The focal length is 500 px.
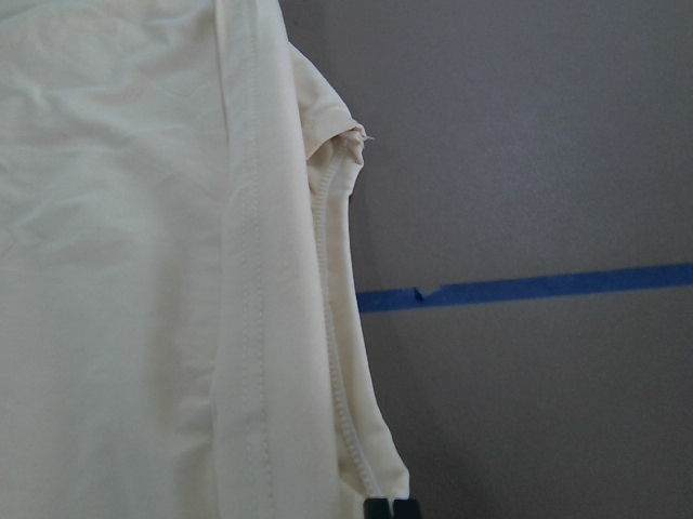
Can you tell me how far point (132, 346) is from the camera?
0.776 ft

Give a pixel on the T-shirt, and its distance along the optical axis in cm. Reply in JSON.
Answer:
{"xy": [131, 271], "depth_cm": 25.2}

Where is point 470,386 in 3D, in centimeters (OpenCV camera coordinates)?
(5.4, 5.7, 22.0)

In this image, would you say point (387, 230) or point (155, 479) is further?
point (387, 230)

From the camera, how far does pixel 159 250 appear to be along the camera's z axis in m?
0.256

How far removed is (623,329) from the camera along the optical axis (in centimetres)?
22.1

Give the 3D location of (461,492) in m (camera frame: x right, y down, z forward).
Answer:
(0.047, 0.097, 0.206)

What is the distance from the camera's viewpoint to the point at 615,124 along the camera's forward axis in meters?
0.259

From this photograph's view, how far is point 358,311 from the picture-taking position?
0.239 metres

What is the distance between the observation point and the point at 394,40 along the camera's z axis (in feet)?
0.974

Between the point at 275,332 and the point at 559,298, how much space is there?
12.9cm

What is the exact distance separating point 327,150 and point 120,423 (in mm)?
164

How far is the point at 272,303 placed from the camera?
0.209 m

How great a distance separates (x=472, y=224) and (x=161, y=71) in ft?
0.678

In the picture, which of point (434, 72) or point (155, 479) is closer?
point (155, 479)

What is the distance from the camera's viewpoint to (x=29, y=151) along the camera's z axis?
28.9 centimetres

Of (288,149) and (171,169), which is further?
(171,169)

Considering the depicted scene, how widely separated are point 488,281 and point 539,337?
34 mm
